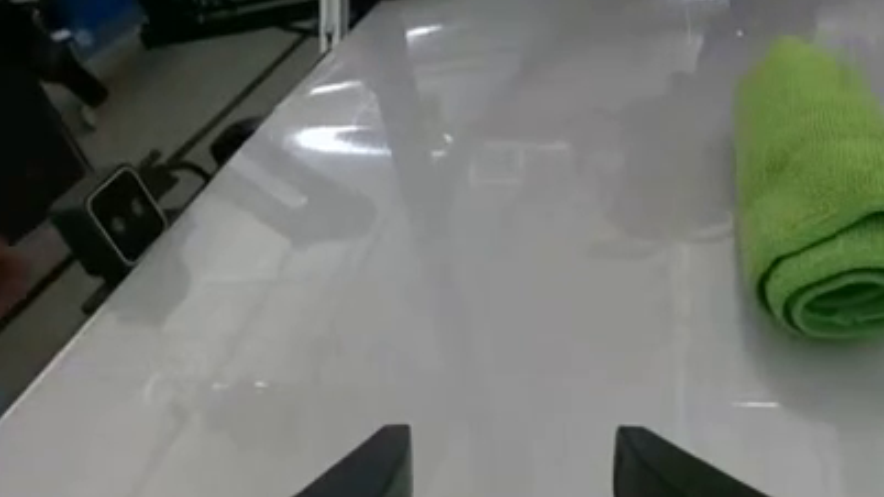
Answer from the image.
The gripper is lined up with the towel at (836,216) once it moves 4.5 in right and 0.4 in up.
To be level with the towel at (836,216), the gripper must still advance 5.1 in.
